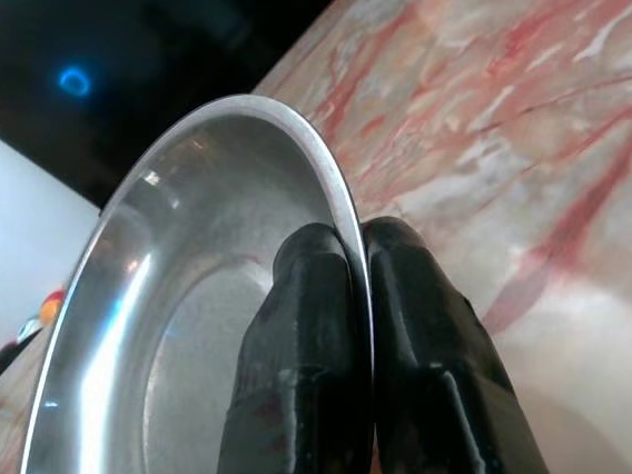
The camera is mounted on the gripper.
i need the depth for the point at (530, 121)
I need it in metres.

0.230 metres

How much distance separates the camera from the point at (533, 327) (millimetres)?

154 millimetres

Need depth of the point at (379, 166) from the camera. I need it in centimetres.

31.8 centimetres

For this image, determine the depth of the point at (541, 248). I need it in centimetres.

17.4 centimetres

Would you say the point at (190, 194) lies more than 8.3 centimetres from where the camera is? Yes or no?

yes

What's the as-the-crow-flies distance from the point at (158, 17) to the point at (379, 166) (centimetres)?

74.0 centimetres

